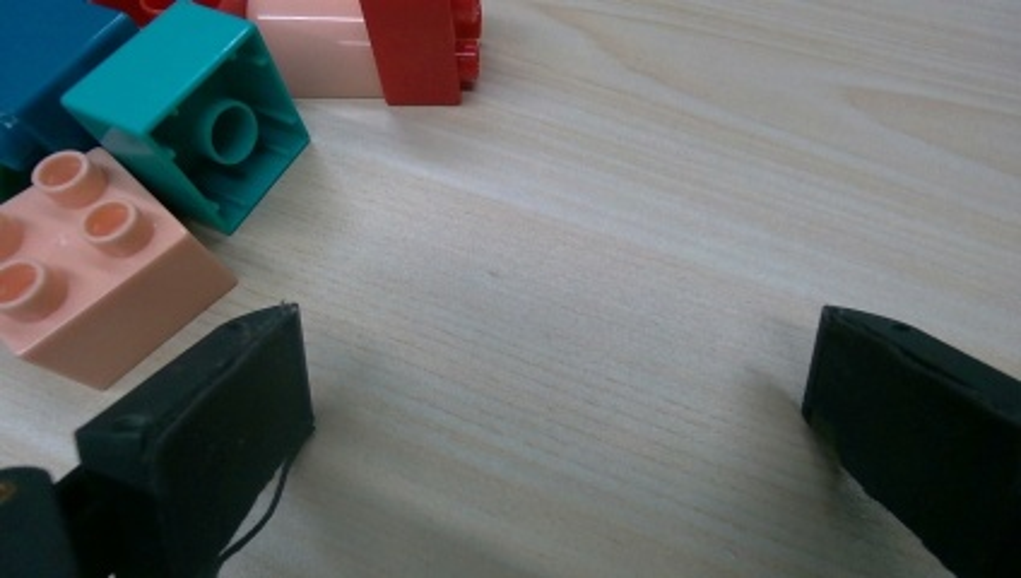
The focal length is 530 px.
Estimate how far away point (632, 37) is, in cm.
14.6
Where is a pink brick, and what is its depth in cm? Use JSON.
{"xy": [97, 282], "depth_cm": 8.9}
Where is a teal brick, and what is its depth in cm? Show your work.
Position in the image: (193, 114)
Edges: (138, 174), (262, 36)
Size in the image = sqrt((262 - 138)^2 + (174 - 36)^2) = 186 px
True size ≈ 3.6 cm
Depth = focal length * true size / size in the image = 530 * 3.6 / 186 = 10.3 cm
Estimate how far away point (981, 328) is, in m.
0.105
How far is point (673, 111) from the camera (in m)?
0.133
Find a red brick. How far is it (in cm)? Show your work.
Position in the image: (422, 49)
Edges: (374, 52), (477, 52)
Size in the image = 477 - 374 = 103 px
True size ≈ 2.4 cm
Depth = focal length * true size / size in the image = 530 * 2.4 / 103 = 12.3 cm
